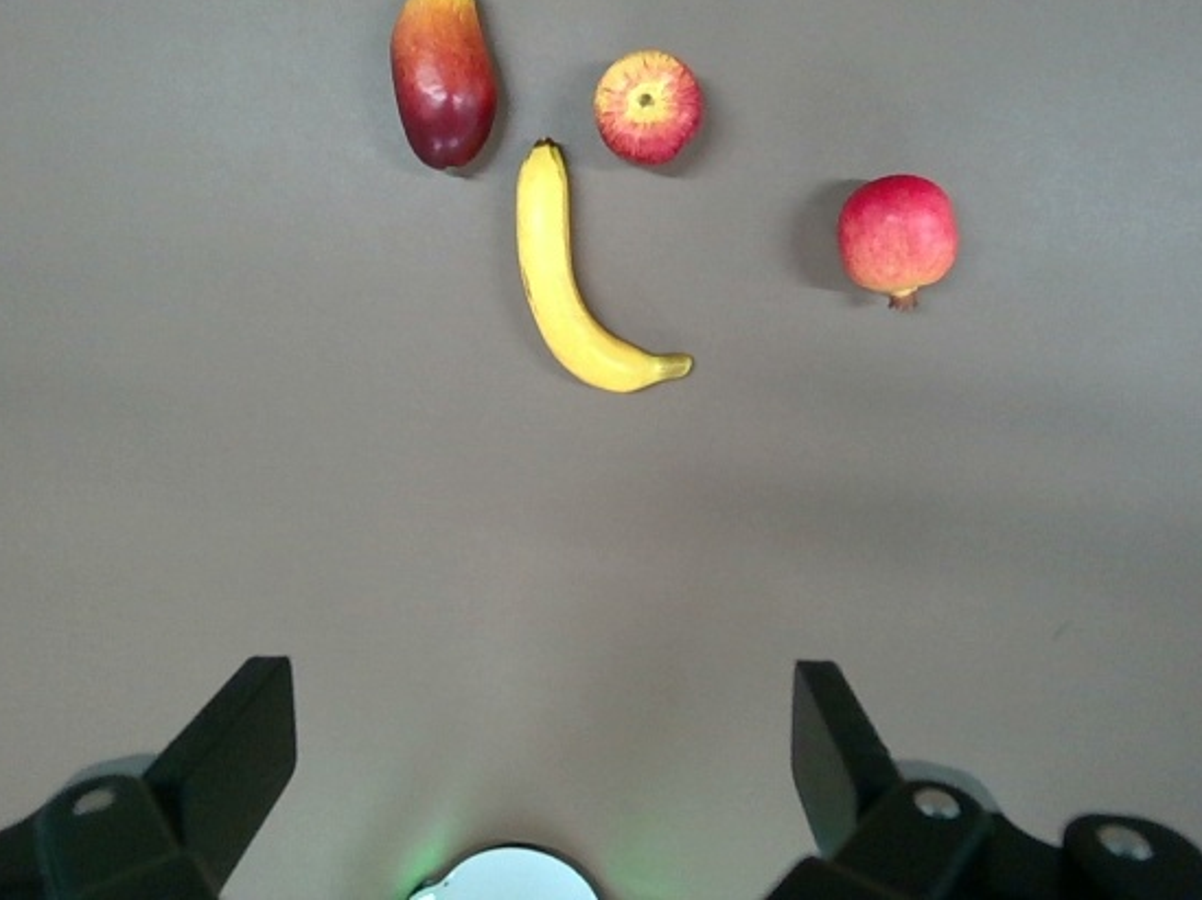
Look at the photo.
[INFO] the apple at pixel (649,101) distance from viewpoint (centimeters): 53.2
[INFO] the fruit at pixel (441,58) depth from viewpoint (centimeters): 54.3
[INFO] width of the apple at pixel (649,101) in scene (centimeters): 7.0
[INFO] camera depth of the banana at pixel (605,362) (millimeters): 595
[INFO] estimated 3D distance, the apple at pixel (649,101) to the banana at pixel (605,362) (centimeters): 17.6
